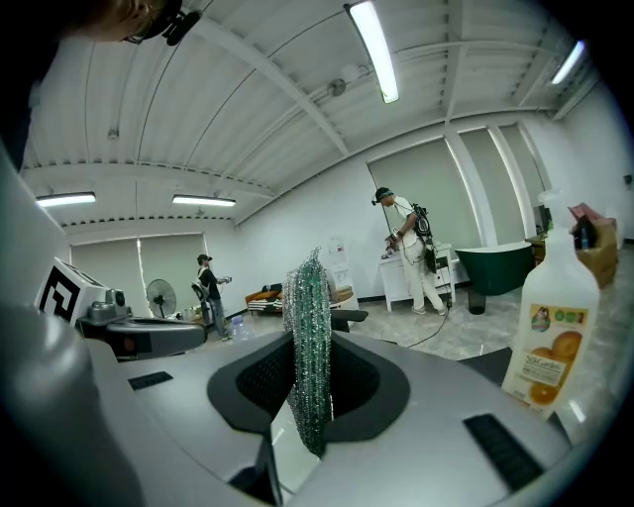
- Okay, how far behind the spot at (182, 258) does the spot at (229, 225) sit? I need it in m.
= 1.08
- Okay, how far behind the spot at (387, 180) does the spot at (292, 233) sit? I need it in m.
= 0.98
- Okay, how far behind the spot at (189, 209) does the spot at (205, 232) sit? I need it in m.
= 0.69
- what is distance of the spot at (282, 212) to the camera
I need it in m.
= 3.31
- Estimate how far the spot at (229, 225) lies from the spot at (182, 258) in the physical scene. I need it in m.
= 1.59
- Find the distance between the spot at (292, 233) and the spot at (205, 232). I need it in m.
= 2.35
